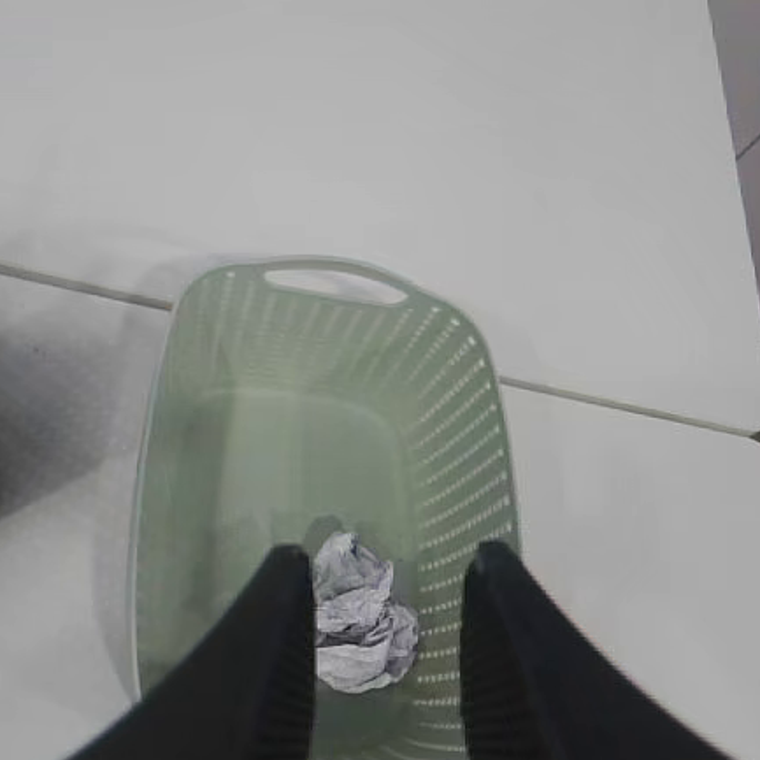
From the camera's view, the hand is located, with respect to the basket at <179, 437>, on the right.
The translation of the paper at <364, 616> that puts it where the basket at <179, 437> is, in camera coordinates, is 92 mm to the left, 72 mm up and 61 mm forward.
